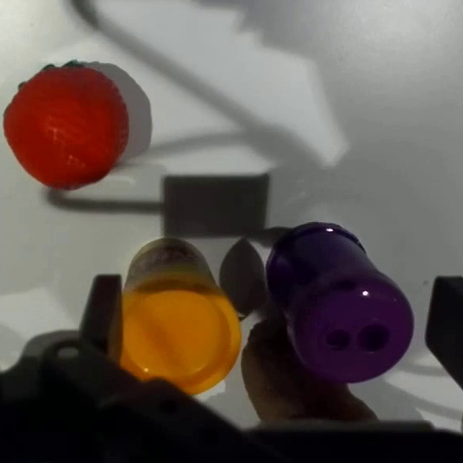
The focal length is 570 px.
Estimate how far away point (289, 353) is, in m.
0.256
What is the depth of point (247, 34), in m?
0.230
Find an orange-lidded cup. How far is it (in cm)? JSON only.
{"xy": [179, 334], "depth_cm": 21.1}
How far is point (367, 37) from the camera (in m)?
0.231
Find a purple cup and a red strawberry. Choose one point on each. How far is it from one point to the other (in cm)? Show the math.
Purple cup: at (346, 316), depth ≈ 21.1 cm
Red strawberry: at (67, 127), depth ≈ 19.7 cm
Gap across the image ≈ 12.0 cm
Depth gap = 21.1 - 19.7 = 1.4 cm
Total distance = √(gap across the image² + depth gap²) = √(12.0² + 1.4²) = 12.1 cm
